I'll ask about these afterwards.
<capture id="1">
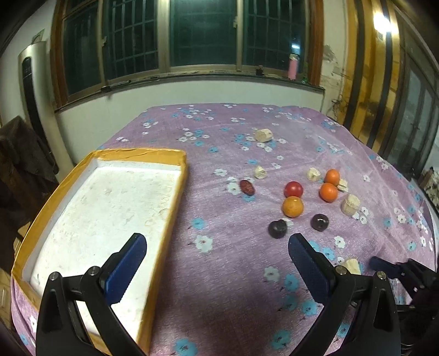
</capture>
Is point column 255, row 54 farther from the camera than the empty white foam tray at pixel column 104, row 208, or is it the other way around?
Point column 255, row 54
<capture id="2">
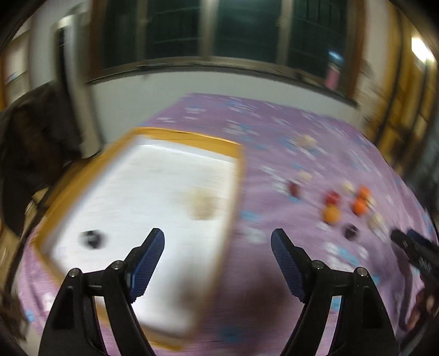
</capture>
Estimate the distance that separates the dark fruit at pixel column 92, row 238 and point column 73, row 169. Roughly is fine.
84cm
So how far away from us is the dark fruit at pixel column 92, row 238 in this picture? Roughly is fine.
15cm
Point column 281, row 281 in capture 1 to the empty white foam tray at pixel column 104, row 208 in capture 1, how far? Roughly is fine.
27cm
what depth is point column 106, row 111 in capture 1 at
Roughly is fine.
120cm
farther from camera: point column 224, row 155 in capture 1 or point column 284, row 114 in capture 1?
Point column 284, row 114 in capture 1
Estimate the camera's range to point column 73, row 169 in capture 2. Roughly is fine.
67cm
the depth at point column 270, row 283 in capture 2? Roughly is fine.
16cm
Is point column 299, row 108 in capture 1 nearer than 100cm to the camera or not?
Yes
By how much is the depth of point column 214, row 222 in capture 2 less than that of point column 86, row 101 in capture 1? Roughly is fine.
88cm
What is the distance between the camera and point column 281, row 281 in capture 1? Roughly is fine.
16cm
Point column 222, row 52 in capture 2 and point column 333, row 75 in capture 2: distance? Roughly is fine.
93cm
